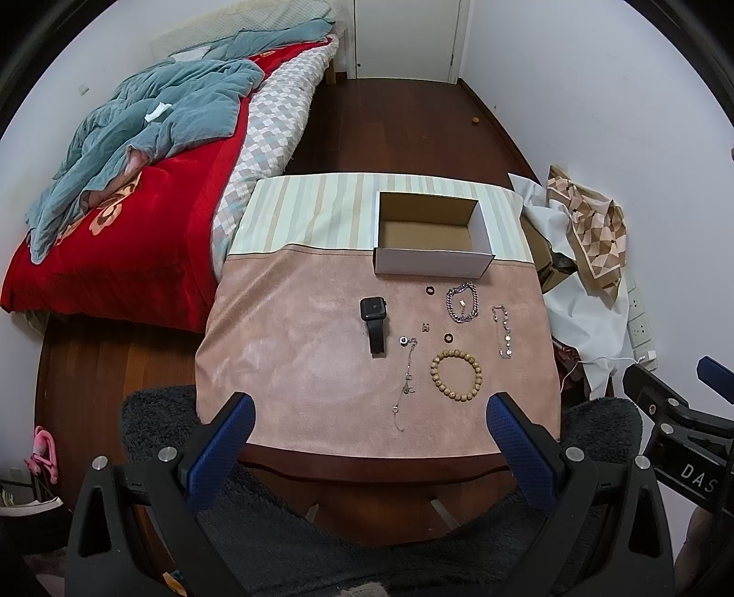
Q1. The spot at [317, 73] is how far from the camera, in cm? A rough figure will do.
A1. The depth is 94 centimetres.

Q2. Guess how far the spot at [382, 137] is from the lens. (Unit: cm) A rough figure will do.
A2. 134 centimetres.

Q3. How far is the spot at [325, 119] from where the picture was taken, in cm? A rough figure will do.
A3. Maybe 143 centimetres.

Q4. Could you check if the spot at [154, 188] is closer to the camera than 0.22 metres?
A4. no

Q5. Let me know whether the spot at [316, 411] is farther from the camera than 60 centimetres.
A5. no

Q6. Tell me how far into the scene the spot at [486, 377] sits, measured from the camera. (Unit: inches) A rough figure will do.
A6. Its depth is about 15 inches.

